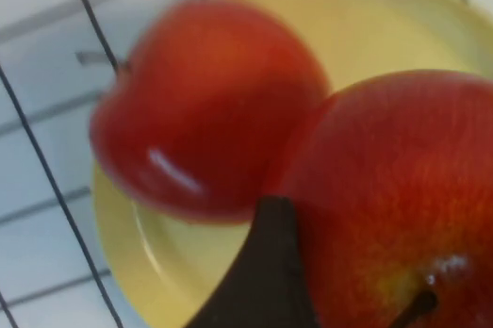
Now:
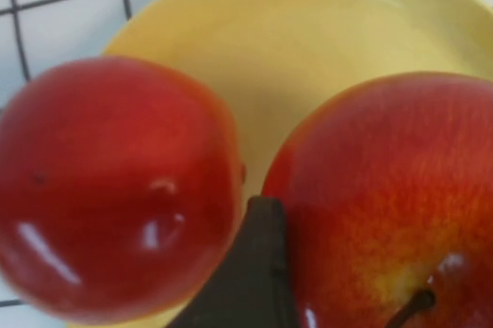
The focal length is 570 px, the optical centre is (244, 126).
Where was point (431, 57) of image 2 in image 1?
[370, 18]
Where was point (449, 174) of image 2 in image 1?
moved
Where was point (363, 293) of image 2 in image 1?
moved
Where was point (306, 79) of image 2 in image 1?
hidden
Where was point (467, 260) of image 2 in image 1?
moved
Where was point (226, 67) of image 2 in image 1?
hidden
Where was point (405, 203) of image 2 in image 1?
moved
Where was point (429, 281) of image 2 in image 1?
moved
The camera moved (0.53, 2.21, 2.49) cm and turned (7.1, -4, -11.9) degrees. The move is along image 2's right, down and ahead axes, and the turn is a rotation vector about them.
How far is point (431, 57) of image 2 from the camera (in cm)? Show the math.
In image 1: (370, 18)
Lens distortion: small
With the camera's turn undone = (370, 18) rotated by (-7.1, 4, 11.9) degrees = (423, 120)
Disparity in y = 120 - 57 = 63 px
Pixels from centre = 120 - 126 = -6 px
Depth = (focal length * move down - pixels from centre * move ahead) / disparity = (570 * 2.21 - (-6) * 2.49) / 63 = (1259.7 - (-14.94)) / 63 = 1274.64 / 63 = 20.2 cm
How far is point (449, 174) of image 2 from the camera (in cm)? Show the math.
In image 1: it moved, so can't triangulate
Estimated depth ~ 9.2 cm
